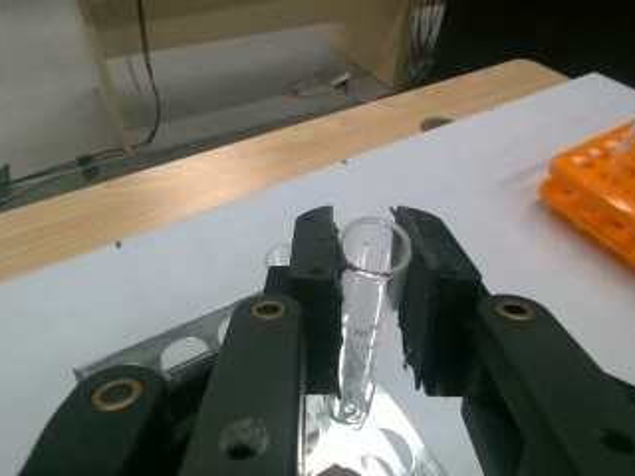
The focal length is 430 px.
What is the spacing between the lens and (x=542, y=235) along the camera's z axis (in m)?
0.333

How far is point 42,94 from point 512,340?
2.184m

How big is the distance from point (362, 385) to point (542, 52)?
1.355m

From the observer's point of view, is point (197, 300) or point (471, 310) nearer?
point (471, 310)

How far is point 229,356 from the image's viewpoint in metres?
0.064

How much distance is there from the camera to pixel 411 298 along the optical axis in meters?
0.090

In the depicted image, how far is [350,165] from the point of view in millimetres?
382

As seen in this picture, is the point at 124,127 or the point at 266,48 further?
the point at 266,48

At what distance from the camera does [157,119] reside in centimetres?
159.7

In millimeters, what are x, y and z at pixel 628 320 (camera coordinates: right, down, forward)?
(205, 54, 280)

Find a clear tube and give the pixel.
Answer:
(368, 320)

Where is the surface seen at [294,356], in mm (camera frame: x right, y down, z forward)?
(-3, 17, 64)

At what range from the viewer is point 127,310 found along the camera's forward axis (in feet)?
0.878

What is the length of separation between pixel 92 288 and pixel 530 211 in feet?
1.095

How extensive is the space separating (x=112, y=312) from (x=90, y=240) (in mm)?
95

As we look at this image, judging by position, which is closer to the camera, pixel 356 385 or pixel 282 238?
pixel 356 385

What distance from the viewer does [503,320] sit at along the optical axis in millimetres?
71

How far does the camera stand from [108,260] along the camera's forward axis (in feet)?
0.966
